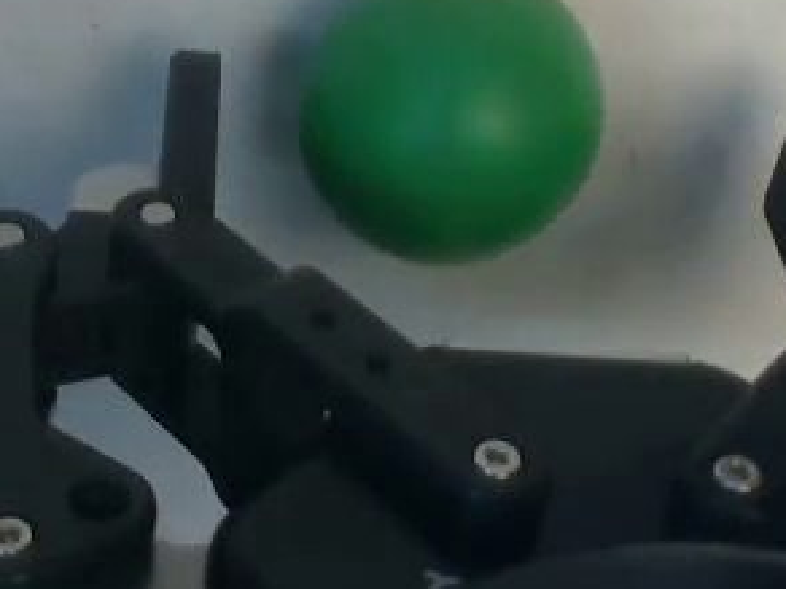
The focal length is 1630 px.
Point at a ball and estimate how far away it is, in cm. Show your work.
Location: (453, 106)
Edge pixels: (297, 108), (604, 108)
Size in the image = 604 - 297 = 307 px
Physical size ≈ 4.2 cm
Distance = focal length · physical size / size in the image = 1630 · 4.2 / 307 = 22.3 cm
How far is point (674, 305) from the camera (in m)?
0.285
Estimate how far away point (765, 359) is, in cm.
29.3
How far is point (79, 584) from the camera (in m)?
0.145
